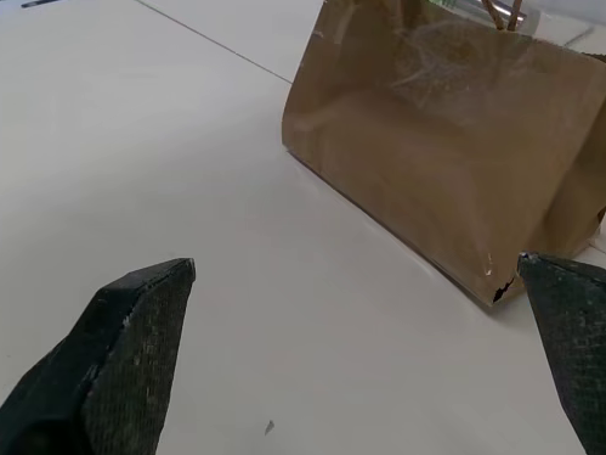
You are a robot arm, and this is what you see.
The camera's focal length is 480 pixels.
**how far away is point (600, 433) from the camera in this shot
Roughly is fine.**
about 3 in

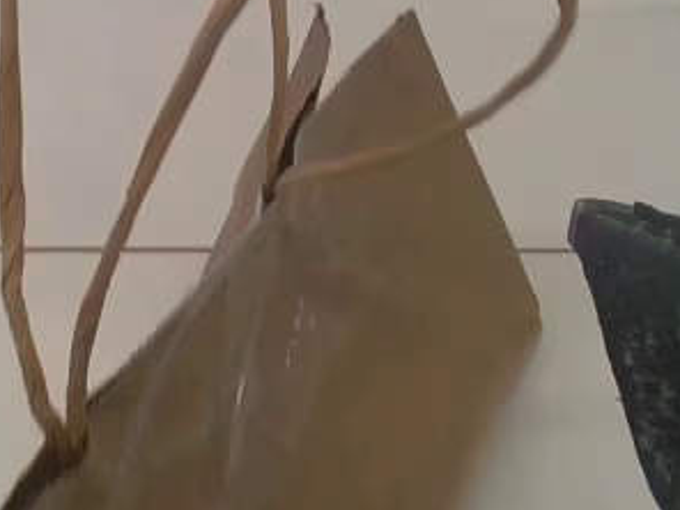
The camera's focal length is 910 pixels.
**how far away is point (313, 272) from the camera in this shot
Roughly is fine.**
about 8 in

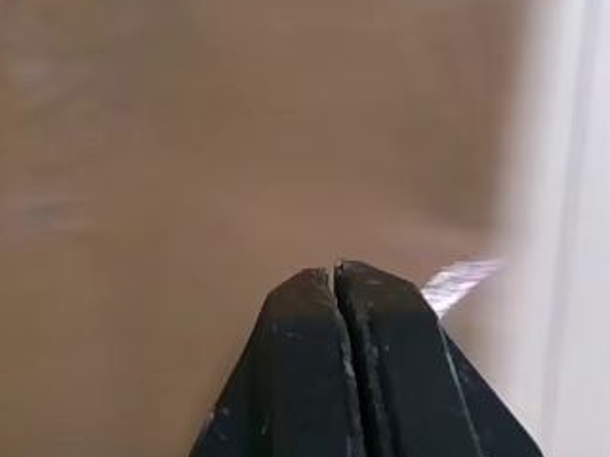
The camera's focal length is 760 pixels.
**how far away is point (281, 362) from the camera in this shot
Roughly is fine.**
about 3 in

